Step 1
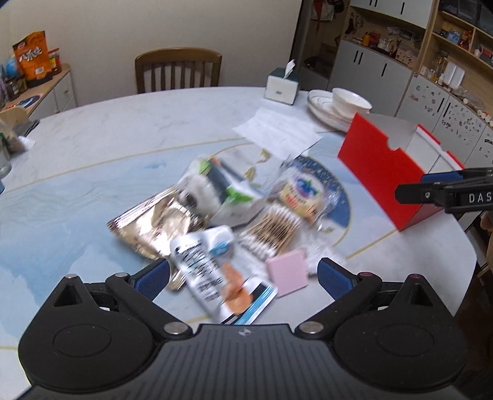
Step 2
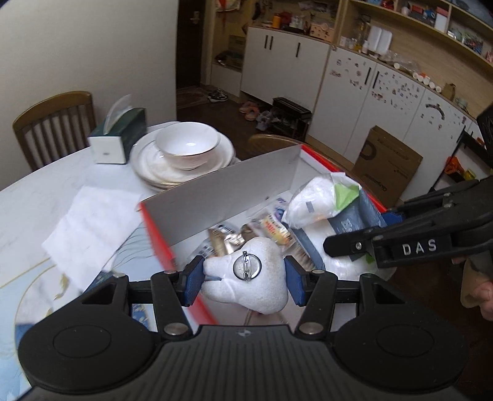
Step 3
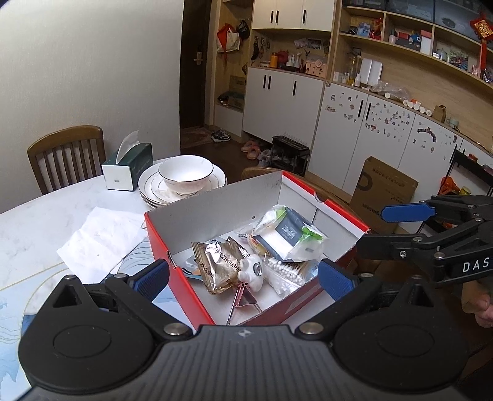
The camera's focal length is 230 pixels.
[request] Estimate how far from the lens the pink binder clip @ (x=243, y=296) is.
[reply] approx. 28.5cm
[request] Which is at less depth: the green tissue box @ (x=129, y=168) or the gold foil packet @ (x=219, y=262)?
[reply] the gold foil packet
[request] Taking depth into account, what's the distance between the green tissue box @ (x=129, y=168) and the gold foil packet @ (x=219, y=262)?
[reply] approx. 34.0cm
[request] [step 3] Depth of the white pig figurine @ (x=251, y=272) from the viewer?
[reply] approx. 30.6cm
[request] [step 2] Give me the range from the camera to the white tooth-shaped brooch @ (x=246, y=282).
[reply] approx. 13.1cm
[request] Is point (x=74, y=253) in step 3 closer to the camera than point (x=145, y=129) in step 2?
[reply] yep
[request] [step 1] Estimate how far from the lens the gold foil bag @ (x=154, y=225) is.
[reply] approx. 23.5cm
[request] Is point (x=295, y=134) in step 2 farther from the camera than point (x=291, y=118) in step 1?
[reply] yep
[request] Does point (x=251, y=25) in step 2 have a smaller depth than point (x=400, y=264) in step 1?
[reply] nope
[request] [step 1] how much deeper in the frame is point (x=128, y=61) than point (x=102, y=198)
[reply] approx. 61.6cm
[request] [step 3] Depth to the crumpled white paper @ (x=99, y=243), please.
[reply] approx. 38.4cm
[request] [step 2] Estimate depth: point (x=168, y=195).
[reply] approx. 26.9cm
